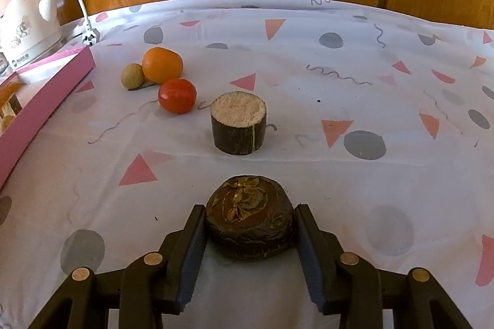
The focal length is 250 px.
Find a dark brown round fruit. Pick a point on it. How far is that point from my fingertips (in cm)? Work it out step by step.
Where the fingertips would meet: pixel (252, 212), depth ~ 12.9 cm
Dark brown round fruit: pixel (250, 222), depth ~ 9.9 cm
Forward = object depth - fingertip depth = 9.9 - 12.9 = -3.0 cm
Right of the fingertips ~ -0.1 cm
Down from the fingertips ~ -0.4 cm
Distance = sqrt(forward**2 + right**2 + down**2) = sqrt((-3.0)**2 + (-0.1)**2 + (-0.4)**2) = 3.0 cm
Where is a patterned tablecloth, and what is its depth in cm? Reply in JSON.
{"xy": [377, 105], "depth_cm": 18.8}
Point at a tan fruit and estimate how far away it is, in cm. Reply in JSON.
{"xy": [132, 75], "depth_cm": 21.3}
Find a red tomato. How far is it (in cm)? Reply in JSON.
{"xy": [176, 96], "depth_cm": 17.9}
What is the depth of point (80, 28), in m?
0.411
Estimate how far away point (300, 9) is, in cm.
36.8
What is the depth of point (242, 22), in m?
0.279
